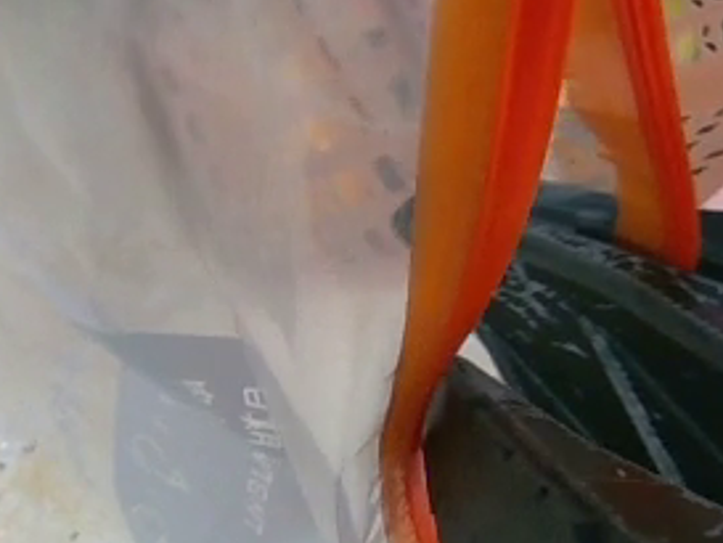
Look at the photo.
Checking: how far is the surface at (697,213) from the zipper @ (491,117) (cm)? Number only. 5.1
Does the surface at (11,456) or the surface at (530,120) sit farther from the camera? surface at (11,456)
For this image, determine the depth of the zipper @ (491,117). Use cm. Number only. 11.5
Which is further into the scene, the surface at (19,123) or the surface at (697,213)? surface at (19,123)
